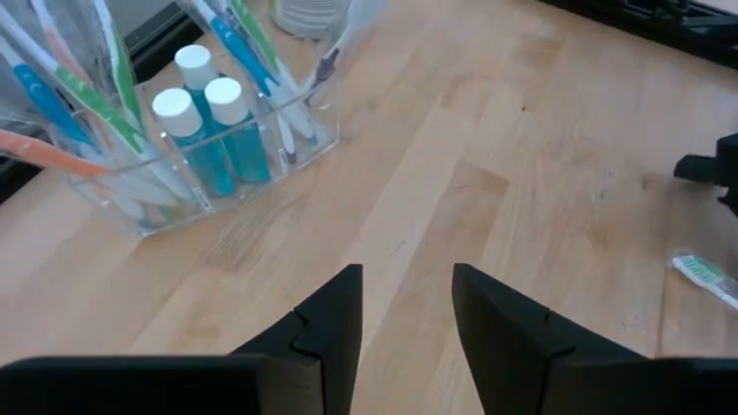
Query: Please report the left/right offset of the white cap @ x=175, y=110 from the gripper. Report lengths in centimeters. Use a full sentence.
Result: I need to move sideways to line up with the white cap @ x=175, y=110, and the move is 12.7 cm left.
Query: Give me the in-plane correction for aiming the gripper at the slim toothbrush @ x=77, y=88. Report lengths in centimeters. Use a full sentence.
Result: To point right at the slim toothbrush @ x=77, y=88, I need to shift 17.3 cm left and 5.0 cm up.
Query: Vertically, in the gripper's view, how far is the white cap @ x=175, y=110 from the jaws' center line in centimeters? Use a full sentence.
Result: From the hand camera's perspective, the white cap @ x=175, y=110 is offset from the gripper centerline by 3.7 cm up.
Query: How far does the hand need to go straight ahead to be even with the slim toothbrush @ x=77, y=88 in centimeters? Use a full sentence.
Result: The slim toothbrush @ x=77, y=88 lies ahead of the gripper tips, along the gripper axis, by 11.8 cm.
